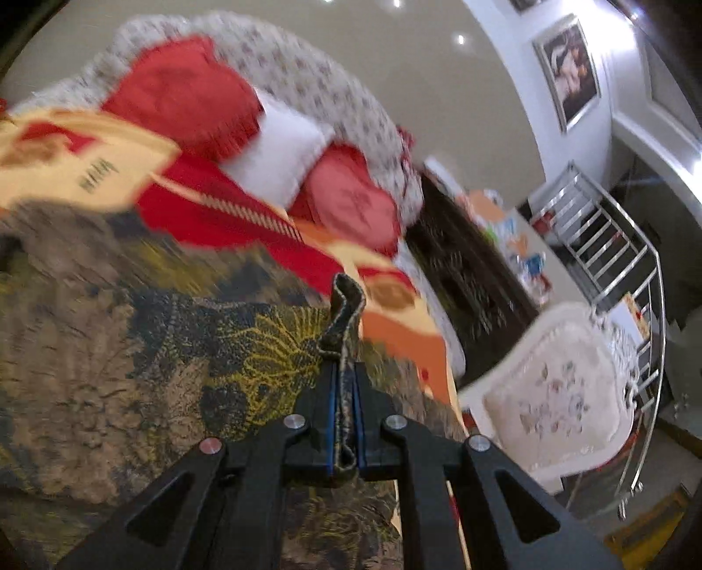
1. Could you estimate how far the point at (190, 183) is from the camera?
28.5 cm
2. Which one is farther, camera-wise: the point at (564, 220) or the point at (481, 381)?
The point at (564, 220)
3. distance from camera to the point at (531, 271)?
119.1 cm
4. Kindly provide the distance between the point at (481, 381) and the point at (458, 293).
48.9 cm
5. Need depth of the point at (453, 216) from the camera.
112.0 cm
6. Can you tell how far the point at (458, 293) is from the camera?
106.5 cm
7. The point at (450, 191) is how far from the camera?
119.2 cm
